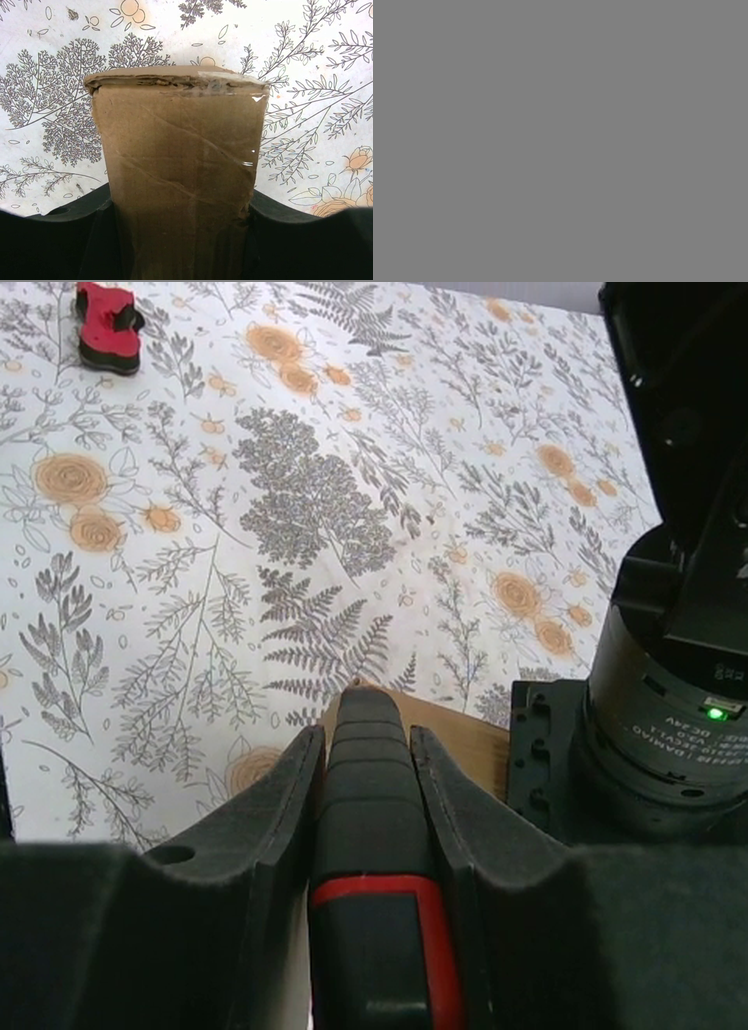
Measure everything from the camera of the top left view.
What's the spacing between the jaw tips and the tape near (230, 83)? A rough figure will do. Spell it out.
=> nine centimetres
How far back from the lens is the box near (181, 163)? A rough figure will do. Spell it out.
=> seven centimetres
